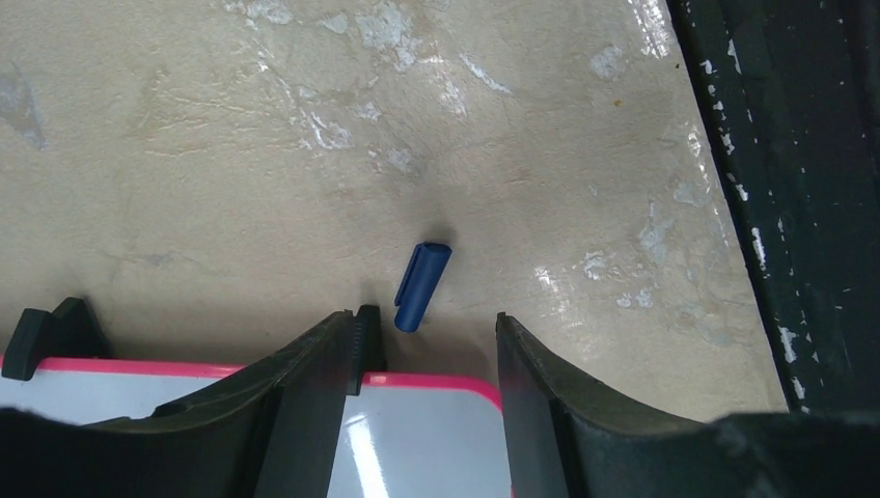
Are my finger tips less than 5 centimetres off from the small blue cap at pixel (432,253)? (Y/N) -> Y.
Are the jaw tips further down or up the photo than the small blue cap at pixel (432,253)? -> Down.
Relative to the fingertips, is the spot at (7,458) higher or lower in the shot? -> Lower.
